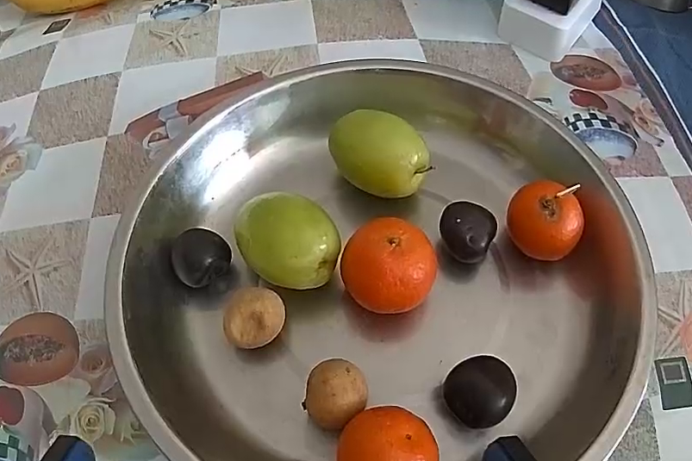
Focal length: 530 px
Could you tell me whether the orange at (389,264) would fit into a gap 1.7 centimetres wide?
No
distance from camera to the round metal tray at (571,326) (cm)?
21.1
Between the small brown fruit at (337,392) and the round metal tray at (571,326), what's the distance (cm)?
11.2
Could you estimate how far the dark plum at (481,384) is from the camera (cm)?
18.8
